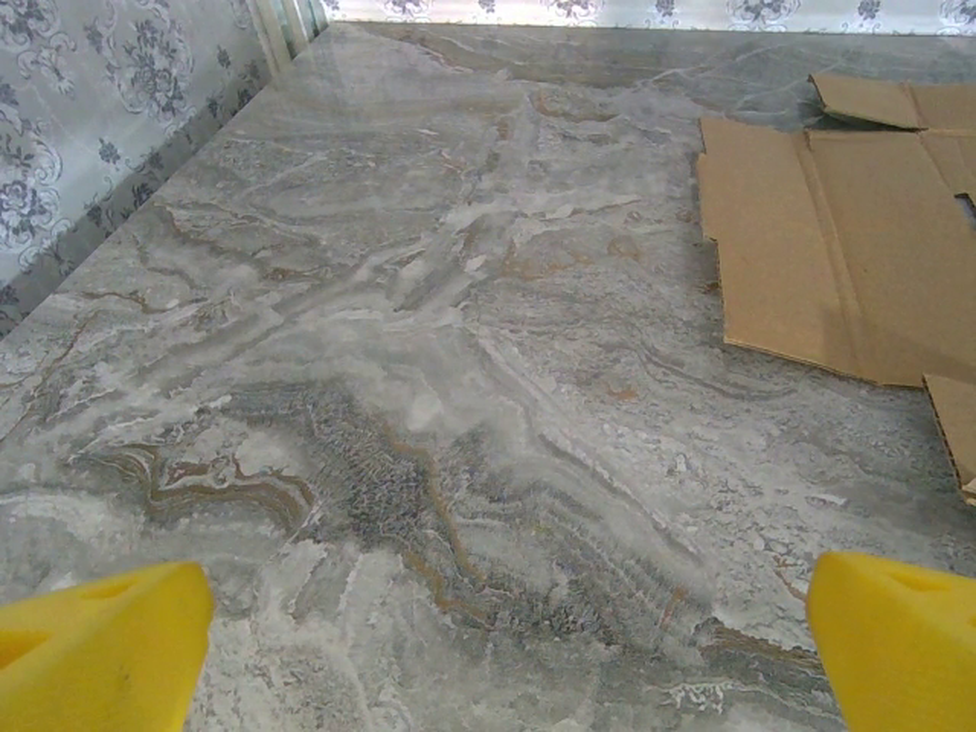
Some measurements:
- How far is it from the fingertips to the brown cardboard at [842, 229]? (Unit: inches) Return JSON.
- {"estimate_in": 8.9}
